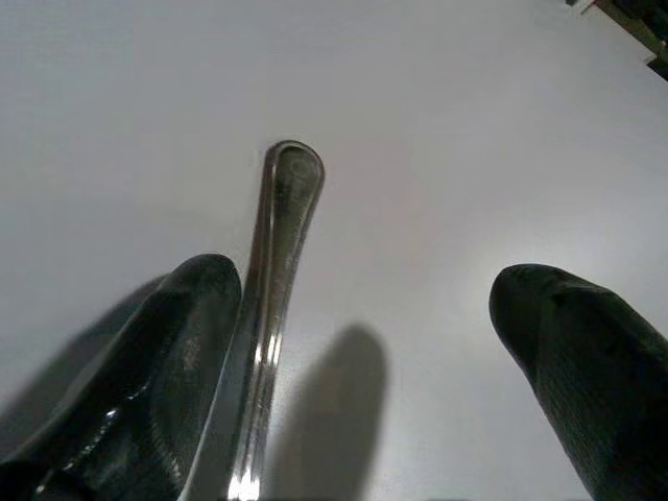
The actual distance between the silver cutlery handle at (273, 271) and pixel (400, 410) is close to 5.0 centimeters.
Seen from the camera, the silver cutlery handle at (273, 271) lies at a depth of 11.2 centimeters.
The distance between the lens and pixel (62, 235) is 9.6 centimeters.
